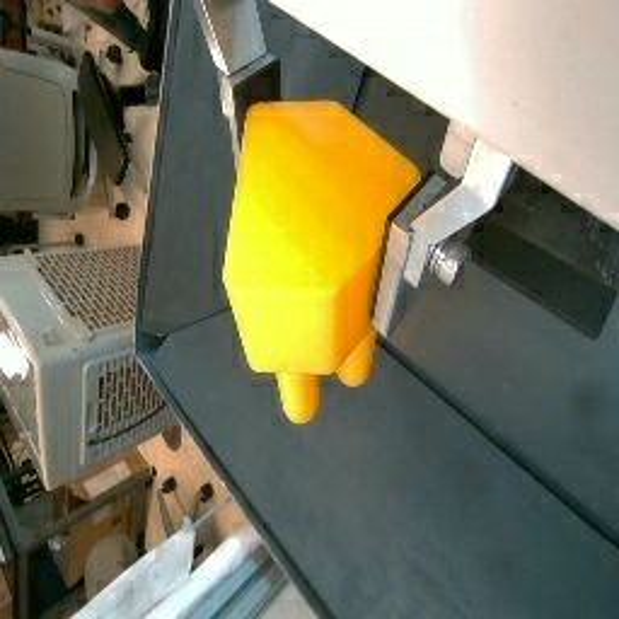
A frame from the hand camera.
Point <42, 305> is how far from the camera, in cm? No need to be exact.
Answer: Looks like 103 cm.
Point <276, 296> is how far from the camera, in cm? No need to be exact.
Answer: Looks like 11 cm.
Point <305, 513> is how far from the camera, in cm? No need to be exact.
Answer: Looks like 40 cm.
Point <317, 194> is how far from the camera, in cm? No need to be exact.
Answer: Looks like 12 cm.
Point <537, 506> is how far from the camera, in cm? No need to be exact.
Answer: Looks like 35 cm.
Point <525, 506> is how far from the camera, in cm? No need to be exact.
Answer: Looks like 35 cm.
